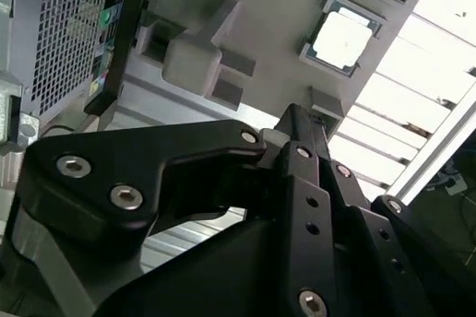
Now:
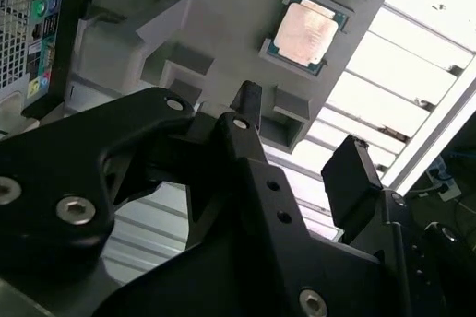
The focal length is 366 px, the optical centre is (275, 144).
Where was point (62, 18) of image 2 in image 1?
[120, 24]
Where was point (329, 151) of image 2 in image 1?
[357, 145]
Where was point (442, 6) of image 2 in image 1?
[465, 14]
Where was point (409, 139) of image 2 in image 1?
[430, 135]
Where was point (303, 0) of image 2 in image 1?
[341, 9]
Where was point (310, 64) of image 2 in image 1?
[344, 66]
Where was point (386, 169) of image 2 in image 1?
[408, 162]
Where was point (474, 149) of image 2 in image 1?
out of view
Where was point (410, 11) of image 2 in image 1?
[436, 19]
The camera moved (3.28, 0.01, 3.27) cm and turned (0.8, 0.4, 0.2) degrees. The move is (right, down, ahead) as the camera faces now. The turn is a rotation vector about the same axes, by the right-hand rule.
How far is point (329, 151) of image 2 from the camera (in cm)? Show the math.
Same point in image 1: (357, 145)
Lens distortion: small
With the camera's turn undone = (357, 145) rotated by (-0.8, -0.4, -0.2) degrees = (354, 150)
Shift in x = 354 - 329 = 25 px
Pixels from centre = 354 - 275 = 79 px
Depth = (focal length × move right - pixels from centre × move ahead) / shift = (366 × 3.28 - 79 × 3.27) / 25 = (1200.48 - 258.33) / 25 = 942.15 / 25 = 37.7 cm
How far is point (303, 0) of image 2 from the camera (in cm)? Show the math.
Same point in image 1: (341, 9)
Lens distortion: small
With the camera's turn undone = (341, 9) rotated by (-0.8, -0.4, -0.2) degrees = (338, 15)
Shift in x = 338 - 303 = 35 px
Pixels from centre = 338 - 275 = 63 px
Depth = (focal length × move right - pixels from centre × move ahead) / shift = (366 × 3.28 - 63 × 3.27) / 35 = (1200.48 - 206.01) / 35 = 994.47 / 35 = 28.4 cm
